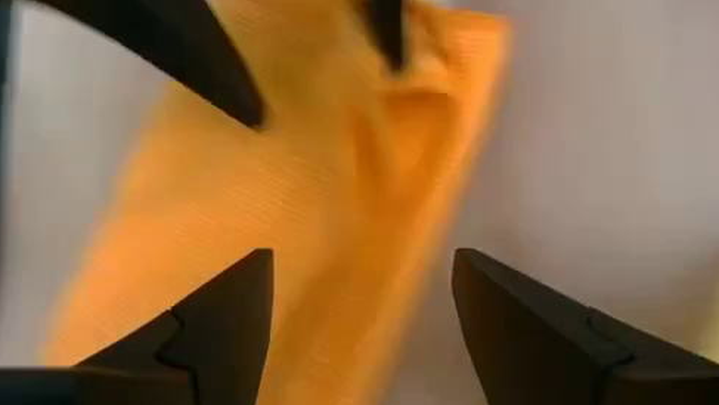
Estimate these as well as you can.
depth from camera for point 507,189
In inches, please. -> 5.7 inches
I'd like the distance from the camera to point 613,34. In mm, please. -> 145 millimeters
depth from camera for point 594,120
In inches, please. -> 5.6 inches
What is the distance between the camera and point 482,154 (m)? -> 0.148 meters
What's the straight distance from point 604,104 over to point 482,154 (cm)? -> 3.7 centimeters
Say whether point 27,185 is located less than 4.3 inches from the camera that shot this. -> no
